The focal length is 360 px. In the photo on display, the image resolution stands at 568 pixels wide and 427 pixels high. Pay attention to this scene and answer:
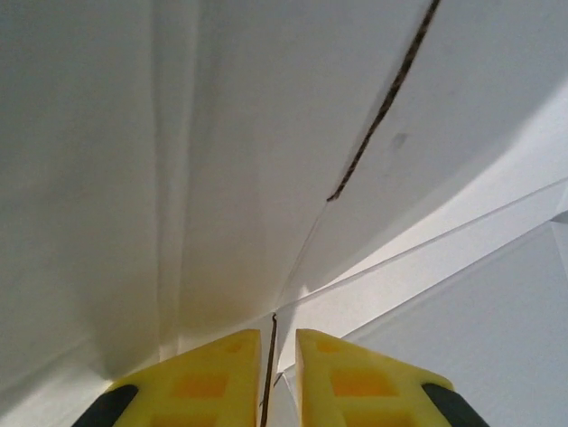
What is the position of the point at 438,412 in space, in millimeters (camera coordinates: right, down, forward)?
(24, 31, 56)

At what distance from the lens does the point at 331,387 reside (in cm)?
6.4

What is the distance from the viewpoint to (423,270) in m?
0.160

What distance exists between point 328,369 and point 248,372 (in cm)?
1.6

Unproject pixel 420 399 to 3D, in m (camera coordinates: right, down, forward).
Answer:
(0.023, 0.031, 0.059)

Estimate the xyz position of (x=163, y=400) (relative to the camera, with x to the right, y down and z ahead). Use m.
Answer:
(-0.020, 0.031, 0.059)

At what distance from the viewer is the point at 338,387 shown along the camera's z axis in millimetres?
69

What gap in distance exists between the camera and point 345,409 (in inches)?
2.27

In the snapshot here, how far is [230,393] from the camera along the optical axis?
0.061 m

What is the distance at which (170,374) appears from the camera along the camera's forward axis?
6.7 centimetres

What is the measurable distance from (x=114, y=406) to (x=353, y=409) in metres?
0.039

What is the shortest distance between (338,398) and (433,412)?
0.015 meters

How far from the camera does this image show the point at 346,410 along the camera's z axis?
0.058m

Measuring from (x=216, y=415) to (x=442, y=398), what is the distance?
3.8 centimetres

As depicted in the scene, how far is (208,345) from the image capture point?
79 mm

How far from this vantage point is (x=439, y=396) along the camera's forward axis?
0.060 m
